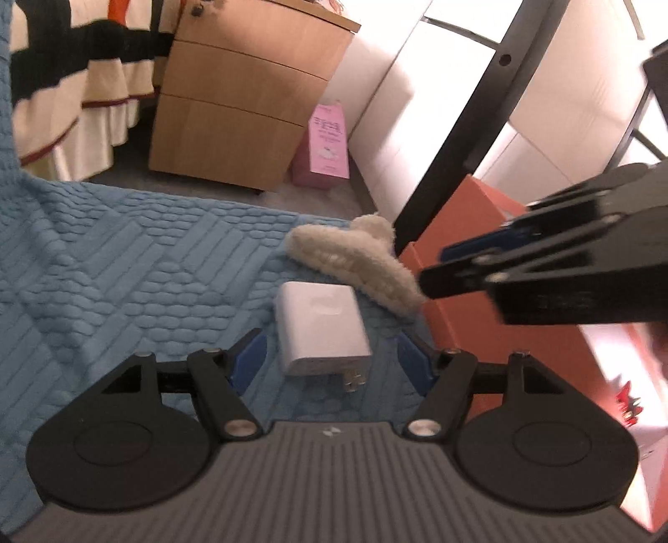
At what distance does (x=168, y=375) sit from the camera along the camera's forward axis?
87 millimetres

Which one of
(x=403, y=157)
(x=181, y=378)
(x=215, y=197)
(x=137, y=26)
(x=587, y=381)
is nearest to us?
(x=181, y=378)

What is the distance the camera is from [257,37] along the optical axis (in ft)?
1.896

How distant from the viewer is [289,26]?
22.59 inches

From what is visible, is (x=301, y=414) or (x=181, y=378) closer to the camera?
(x=181, y=378)

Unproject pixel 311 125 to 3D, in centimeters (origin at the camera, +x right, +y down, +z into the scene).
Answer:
(-7.2, -48.7, 105.5)

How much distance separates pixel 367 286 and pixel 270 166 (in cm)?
73.3

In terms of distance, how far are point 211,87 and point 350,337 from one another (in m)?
0.730

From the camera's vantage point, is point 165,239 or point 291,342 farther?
point 165,239

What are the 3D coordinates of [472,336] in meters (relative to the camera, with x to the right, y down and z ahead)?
(0.107, 0.057, 0.216)

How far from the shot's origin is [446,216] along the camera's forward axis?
0.877 ft

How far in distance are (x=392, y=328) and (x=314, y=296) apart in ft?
0.264

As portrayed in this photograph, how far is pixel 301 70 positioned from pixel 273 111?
13.4cm

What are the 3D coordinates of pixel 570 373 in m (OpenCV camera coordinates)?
(0.143, 0.067, 0.138)

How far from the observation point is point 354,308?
20.3cm

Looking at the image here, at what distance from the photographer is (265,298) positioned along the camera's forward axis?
0.702ft

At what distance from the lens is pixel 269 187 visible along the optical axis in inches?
37.09

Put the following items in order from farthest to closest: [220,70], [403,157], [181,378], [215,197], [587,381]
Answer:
[403,157] → [215,197] → [220,70] → [587,381] → [181,378]

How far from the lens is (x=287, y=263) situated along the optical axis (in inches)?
9.60

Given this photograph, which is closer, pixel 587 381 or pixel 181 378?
pixel 181 378

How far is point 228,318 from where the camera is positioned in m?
0.192

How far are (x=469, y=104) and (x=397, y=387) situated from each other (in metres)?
0.250

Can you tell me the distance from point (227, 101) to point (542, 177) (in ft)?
2.478
